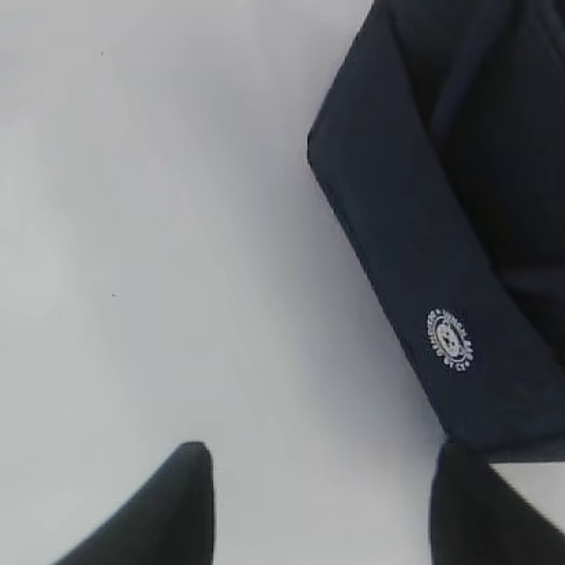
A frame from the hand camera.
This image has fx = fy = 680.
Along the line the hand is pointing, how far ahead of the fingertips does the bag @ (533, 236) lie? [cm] 15.2 cm
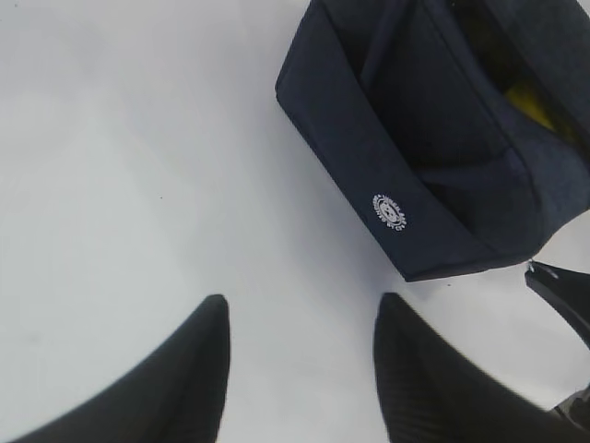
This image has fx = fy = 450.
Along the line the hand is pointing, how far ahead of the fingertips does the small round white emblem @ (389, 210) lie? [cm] 21.5 cm
